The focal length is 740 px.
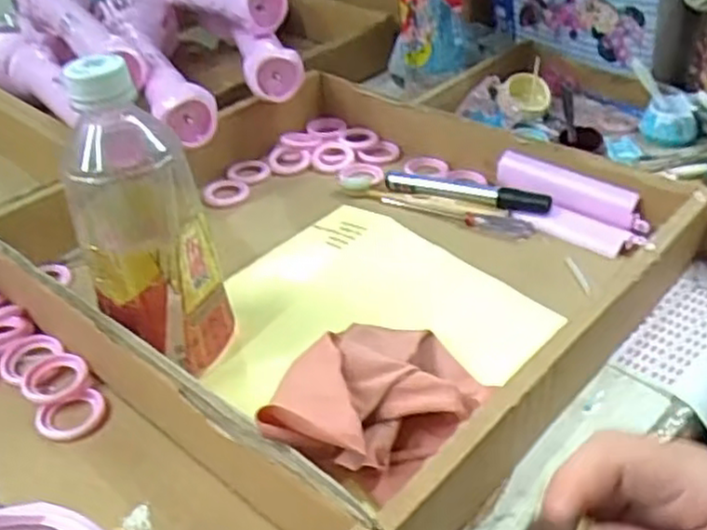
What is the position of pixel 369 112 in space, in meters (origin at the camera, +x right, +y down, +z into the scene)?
(0.015, -0.138, 0.664)

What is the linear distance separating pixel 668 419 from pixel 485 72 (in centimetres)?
40.0

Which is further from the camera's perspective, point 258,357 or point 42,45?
point 42,45

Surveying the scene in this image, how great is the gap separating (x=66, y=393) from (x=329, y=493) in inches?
7.82

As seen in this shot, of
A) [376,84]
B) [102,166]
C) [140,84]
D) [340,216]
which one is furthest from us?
[376,84]

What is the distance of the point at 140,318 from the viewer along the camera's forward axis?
16.04 inches

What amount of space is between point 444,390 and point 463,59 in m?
0.427

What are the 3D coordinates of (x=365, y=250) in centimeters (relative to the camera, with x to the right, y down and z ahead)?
(0.8, -1.0, 51.9)

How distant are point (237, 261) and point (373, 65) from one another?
340 millimetres

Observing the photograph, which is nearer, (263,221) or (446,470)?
(446,470)

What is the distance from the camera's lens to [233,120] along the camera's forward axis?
2.057 feet

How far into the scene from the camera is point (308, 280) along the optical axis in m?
0.510

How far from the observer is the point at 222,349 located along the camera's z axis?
1.485 ft

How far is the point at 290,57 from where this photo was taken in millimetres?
609

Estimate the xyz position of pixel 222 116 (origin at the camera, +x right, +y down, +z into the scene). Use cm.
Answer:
(-11.0, -12.5, 62.1)

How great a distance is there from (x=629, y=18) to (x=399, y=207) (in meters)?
0.283

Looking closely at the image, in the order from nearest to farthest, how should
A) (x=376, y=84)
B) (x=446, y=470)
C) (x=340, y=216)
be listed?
(x=446, y=470)
(x=340, y=216)
(x=376, y=84)

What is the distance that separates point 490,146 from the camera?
0.599 metres

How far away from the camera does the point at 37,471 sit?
0.390 m

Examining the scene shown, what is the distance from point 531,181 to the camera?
0.577 metres

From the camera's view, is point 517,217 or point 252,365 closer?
point 252,365

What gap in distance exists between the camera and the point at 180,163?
15.33 inches

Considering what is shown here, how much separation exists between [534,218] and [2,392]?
377mm
